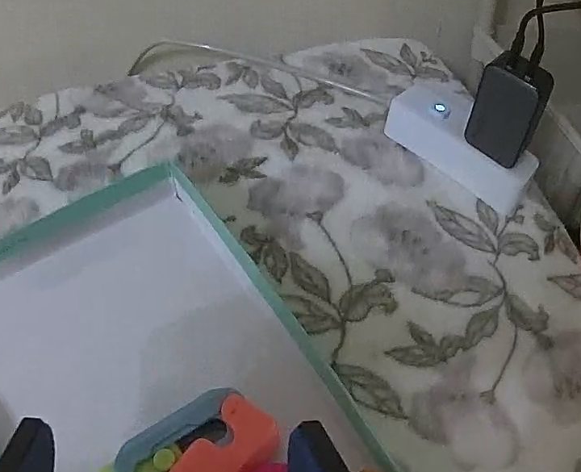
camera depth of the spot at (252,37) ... 465 mm.
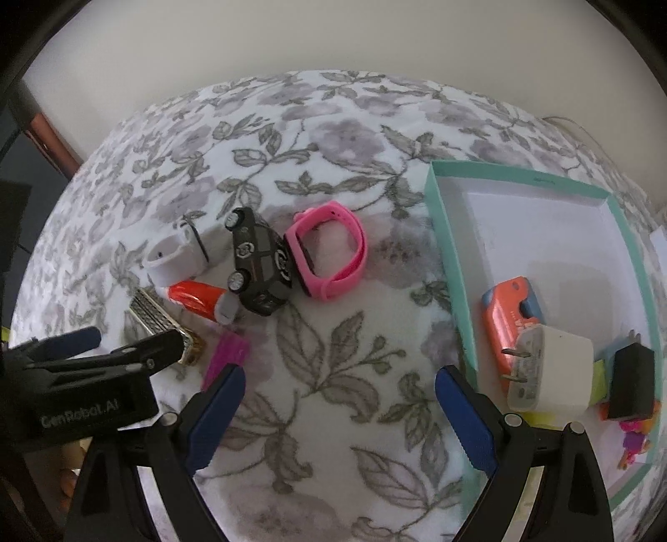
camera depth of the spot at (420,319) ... 146 mm.
